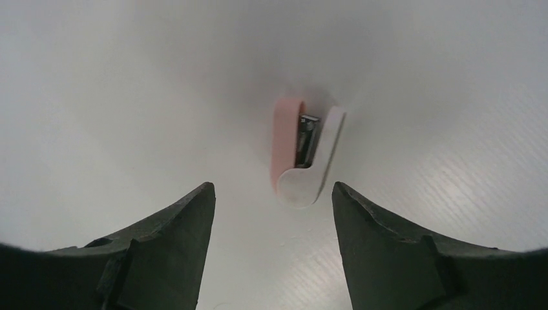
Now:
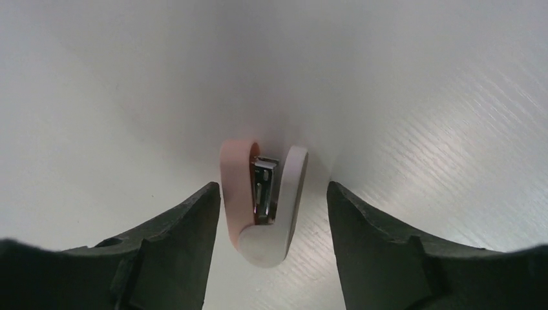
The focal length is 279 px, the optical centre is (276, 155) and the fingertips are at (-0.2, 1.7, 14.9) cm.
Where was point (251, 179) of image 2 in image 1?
[298, 127]
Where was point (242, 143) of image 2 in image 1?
[292, 100]
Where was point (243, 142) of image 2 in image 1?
[293, 100]
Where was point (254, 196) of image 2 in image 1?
[297, 143]
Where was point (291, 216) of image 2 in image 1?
[327, 161]
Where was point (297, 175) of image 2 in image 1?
[336, 129]
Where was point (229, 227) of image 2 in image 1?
[272, 170]
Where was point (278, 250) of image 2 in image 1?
[312, 191]
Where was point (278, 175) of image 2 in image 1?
[319, 129]
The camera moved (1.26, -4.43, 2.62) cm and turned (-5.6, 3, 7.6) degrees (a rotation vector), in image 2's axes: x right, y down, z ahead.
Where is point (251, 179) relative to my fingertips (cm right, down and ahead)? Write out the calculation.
Match in image 1: (298, 127)
Lens distortion: small
Without the rotation = (298, 127) rotated by (5.6, -3, -7.6) degrees = (278, 98)
Shift in y = 98 − 179 = -81 px
Pixels from centre = 98 − 155 = -57 px
Depth = (focal length × move down − pixels from centre × move ahead) / shift = (279 × (-4.43) − (-57) × 2.62) / (-81) = (-1235.97 − (-149.34)) / (-81) = -1086.63 / (-81) = 13.4 cm
Right of the camera = (x − centre x) × depth / focal length = (251 − 276) × 13.4 / 279 = -1.2 cm
Down from the camera = (y − centre y) × depth / focal length = (179 − 155) × 13.4 / 279 = 1.2 cm
From the fingertips = (right, down, depth) − fingertips = (-1.2, 1.2, 13.4) − (-0.2, 1.7, 14.9) = (-1.0, -0.5, -1.5) cm
Would closing now pinch that exact spot? maybe
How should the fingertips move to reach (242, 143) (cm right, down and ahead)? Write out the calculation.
Match in image 1: (292, 100)
Lens distortion: small
Without the rotation = (292, 100) rotated by (5.6, -3, -7.6) degrees = (268, 70)
Shift in y = 70 − 143 = -73 px
Pixels from centre = 70 − 155 = -85 px
Depth = (focal length × move down − pixels from centre × move ahead) / shift = (279 × (-4.43) − (-85) × 2.62) / (-73) = (-1235.97 − (-222.7)) / (-73) = -1013.27 / (-73) = 13.9 cm
Right of the camera = (x − centre x) × depth / focal length = (242 − 276) × 13.9 / 279 = -1.7 cm
Down from the camera = (y − centre y) × depth / focal length = (143 − 155) × 13.9 / 279 = -0.6 cm
From the fingertips = (right, down, depth) − fingertips = (-1.7, -0.6, 13.9) − (-0.2, 1.7, 14.9) = (-1.5, -2.3, -1.0) cm
Would closing now pinch that exact spot? no
